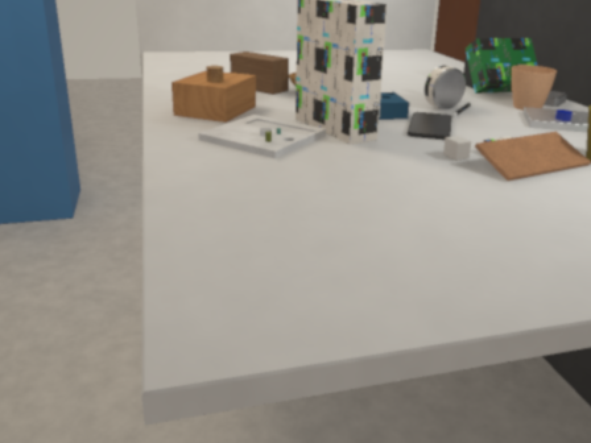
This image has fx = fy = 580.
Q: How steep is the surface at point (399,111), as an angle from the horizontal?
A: 90 degrees
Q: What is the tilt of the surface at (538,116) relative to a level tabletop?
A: 2 degrees
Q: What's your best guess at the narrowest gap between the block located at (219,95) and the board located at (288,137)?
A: 3.2 centimetres
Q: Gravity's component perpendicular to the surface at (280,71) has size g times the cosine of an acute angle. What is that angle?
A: 90 degrees
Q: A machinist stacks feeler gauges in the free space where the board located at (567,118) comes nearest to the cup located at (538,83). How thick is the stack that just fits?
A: 2.2 centimetres
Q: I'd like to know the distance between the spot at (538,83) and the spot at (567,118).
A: 12.0 centimetres
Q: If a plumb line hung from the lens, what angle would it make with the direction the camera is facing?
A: 65 degrees
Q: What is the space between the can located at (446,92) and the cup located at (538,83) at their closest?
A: 10.1 centimetres
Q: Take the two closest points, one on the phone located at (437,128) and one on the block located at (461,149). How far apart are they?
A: 6.5 centimetres
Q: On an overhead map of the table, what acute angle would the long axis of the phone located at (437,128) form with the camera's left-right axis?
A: 75 degrees
